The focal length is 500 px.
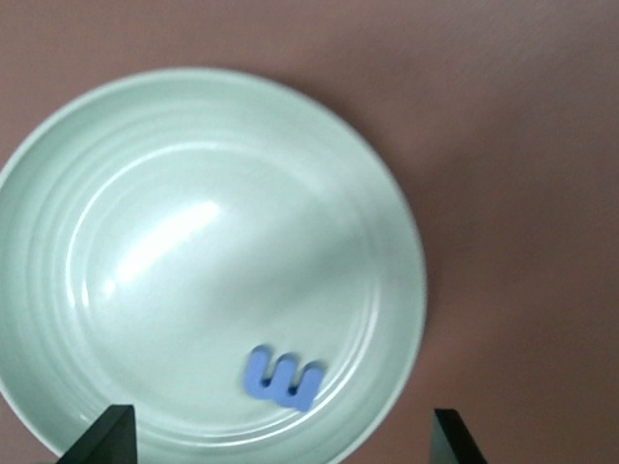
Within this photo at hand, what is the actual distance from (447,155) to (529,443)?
161mm

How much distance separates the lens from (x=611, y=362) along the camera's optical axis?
258 mm

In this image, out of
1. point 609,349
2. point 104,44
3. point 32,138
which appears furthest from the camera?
point 609,349

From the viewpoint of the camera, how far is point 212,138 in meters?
0.230

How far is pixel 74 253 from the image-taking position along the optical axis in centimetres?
23.8

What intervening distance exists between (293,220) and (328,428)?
10.3 centimetres

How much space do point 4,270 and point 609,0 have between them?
304mm

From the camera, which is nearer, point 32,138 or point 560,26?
point 32,138

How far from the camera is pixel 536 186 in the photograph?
244 millimetres

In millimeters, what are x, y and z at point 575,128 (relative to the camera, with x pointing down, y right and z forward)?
(-50, 129, 240)

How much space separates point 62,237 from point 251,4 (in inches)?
5.45

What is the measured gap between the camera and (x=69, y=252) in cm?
23.8

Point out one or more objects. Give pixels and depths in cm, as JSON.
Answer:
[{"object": "green plate", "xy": [159, 215], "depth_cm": 23.8}]

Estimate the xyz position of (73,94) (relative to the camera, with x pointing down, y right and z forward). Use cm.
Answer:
(-6.3, -10.9, 23.3)

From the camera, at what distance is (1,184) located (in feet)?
0.689

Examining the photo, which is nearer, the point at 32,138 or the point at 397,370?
the point at 32,138

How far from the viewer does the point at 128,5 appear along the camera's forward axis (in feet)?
0.747

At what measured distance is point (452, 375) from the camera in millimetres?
257
